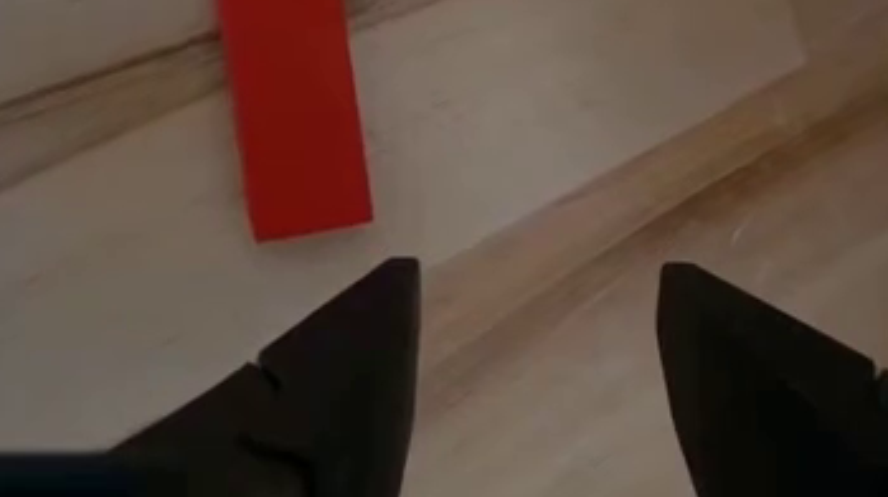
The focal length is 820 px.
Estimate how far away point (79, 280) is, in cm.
12.9
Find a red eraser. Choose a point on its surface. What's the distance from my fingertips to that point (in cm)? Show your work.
Where the fingertips would meet: pixel (554, 309), depth ≈ 11.0 cm
Red eraser: pixel (285, 82), depth ≈ 13.5 cm
Forward = object depth − fingertip depth = 13.5 − 11.0 = 2.5 cm
Right of the fingertips ≈ -4.2 cm
Down from the fingertips ≈ -3.3 cm
Total distance = √(forward² + right² + down²) = √(2.5² + (-4.2)² + (-3.3)²) = 5.9 cm
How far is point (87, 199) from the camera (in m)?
0.129
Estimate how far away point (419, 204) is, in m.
0.149
